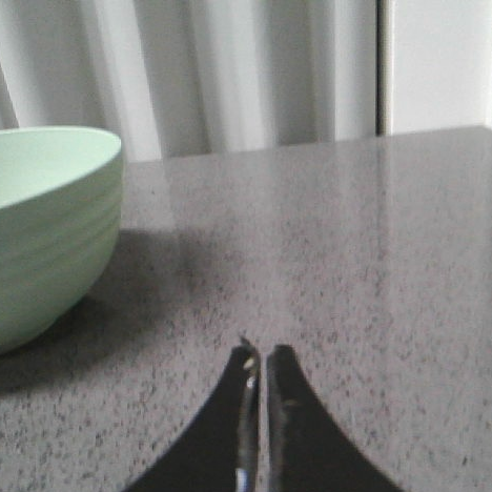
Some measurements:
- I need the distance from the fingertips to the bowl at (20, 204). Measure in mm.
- 149 millimetres
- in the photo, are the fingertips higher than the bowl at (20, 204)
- no
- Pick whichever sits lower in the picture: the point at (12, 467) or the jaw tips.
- the point at (12, 467)
